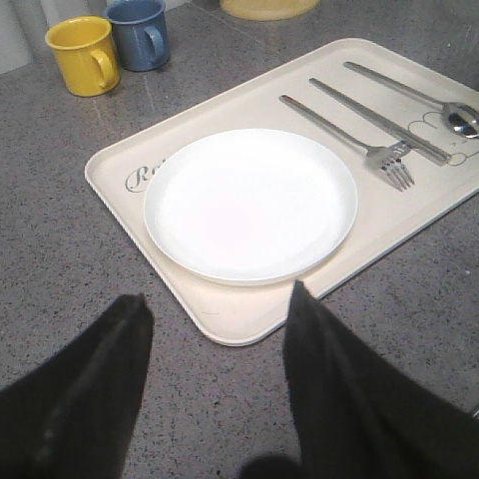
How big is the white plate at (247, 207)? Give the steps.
Actual span ≈ 18.1 cm
Opposite edges: (144, 207), (356, 207)
Span in pixels = 356 - 144 = 212 px
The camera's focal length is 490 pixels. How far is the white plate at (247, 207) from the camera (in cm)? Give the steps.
Depth = focal length · actual span / span in pixels = 490 · 18.1 / 212 = 41.8 cm
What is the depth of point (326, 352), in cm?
9.4
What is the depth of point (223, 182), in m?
0.46
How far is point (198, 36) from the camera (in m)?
0.67
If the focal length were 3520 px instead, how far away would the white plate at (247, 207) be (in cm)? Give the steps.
Depth = focal length · actual span / span in pixels = 3520 · 18.1 / 212 = 300.5 cm
